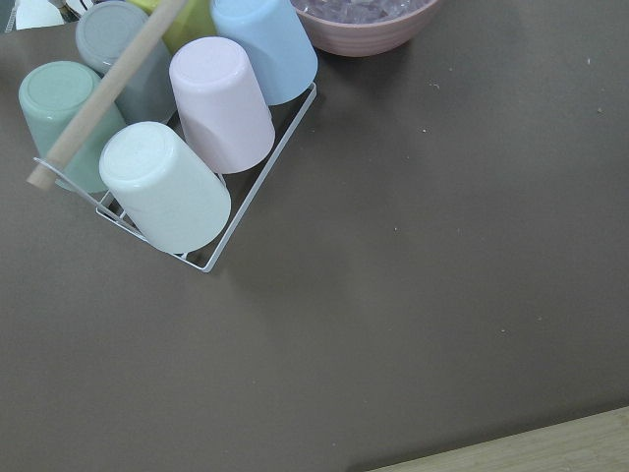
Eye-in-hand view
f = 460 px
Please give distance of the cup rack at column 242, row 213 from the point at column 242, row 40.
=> about 17.0 cm
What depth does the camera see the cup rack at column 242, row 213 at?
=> about 46.0 cm
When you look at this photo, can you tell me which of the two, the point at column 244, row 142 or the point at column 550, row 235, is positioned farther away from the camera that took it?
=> the point at column 550, row 235
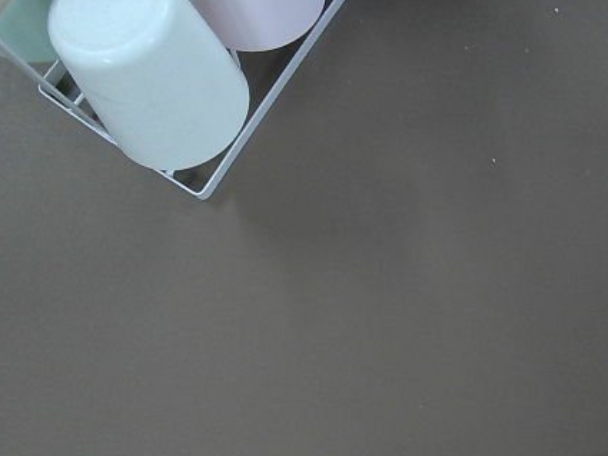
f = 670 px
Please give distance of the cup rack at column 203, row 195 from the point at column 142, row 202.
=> about 4.3 cm
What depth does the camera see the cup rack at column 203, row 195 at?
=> about 43.3 cm
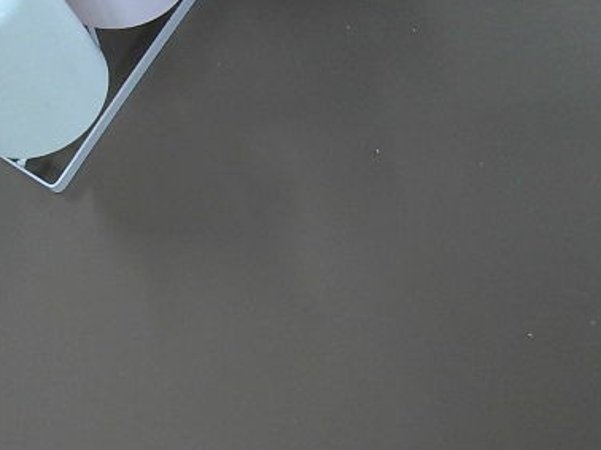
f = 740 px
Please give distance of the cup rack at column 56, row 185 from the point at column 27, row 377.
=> about 11.2 cm
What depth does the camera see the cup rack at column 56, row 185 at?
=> about 41.9 cm
